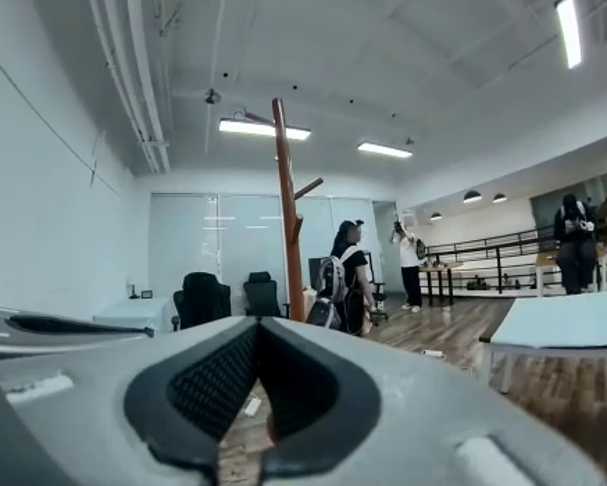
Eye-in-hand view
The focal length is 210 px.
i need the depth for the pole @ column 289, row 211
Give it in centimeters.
That's 50.9 cm.
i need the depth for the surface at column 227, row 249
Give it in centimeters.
That's 321.2 cm.
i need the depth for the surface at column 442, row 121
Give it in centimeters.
That's 384.8 cm.
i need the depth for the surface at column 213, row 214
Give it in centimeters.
That's 313.5 cm.
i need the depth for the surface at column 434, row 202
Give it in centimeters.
That's 462.6 cm.
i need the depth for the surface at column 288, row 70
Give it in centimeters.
That's 235.5 cm.
